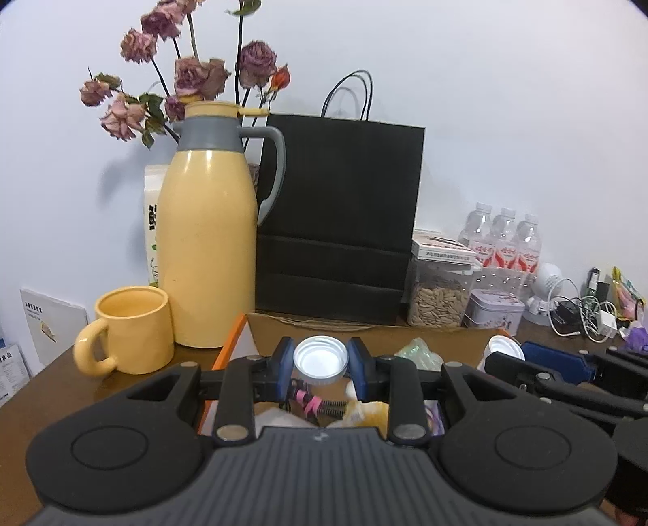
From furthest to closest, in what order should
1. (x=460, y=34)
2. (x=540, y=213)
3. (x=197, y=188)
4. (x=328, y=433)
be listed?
1. (x=540, y=213)
2. (x=460, y=34)
3. (x=197, y=188)
4. (x=328, y=433)

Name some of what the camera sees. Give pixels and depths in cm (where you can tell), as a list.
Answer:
- yellow jug [207, 251]: 33.8 cm
- yellow mug [134, 328]: 27.6 cm
- orange cardboard box [227, 356]
- black paper bag [340, 219]: 46.8 cm
- wooden table [49, 401]
- white cap [321, 360]: 12.7 cm

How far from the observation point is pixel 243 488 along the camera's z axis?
0.042m

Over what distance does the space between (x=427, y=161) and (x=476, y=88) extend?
0.206 m

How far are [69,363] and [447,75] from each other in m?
0.792

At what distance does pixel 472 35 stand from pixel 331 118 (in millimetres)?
403

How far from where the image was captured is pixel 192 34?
341mm

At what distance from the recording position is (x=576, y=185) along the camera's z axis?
51.0cm

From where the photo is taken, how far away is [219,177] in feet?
1.084

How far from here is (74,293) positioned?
2.204 ft

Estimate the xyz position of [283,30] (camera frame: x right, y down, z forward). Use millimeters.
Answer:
(-78, -485, 465)

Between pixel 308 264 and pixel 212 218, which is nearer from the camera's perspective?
pixel 212 218

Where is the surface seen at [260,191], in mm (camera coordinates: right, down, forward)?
(-99, -126, 468)

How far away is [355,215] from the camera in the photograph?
1.521ft

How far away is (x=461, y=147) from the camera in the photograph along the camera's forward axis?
51.9cm

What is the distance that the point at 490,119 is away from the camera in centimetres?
49.5

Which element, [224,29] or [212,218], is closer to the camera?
[212,218]

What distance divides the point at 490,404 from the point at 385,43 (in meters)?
0.633
